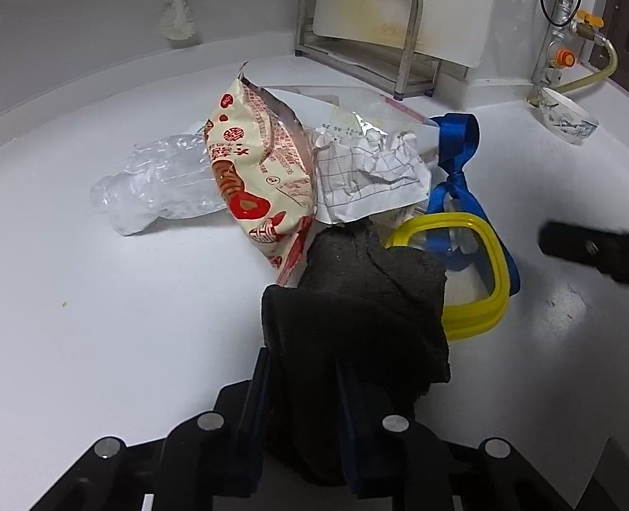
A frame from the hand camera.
- Guess how far the white counter at 26,316 is from the lens. Answer in cm. A rough figure will do. Say it as you would aloud. If something is missing from the image, reply unknown.
- fourteen centimetres
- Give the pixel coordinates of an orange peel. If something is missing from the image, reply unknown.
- unknown
- Locate a metal rack with one point. If something is missing from the image, reply unknown.
- 358,29
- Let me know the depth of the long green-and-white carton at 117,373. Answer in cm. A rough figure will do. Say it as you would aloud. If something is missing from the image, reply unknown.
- unknown
- 40 centimetres — is the blue strap closer than that to the camera? Write 1 for yes and 0 for no. If something is missing from the image, reply unknown.
- 1
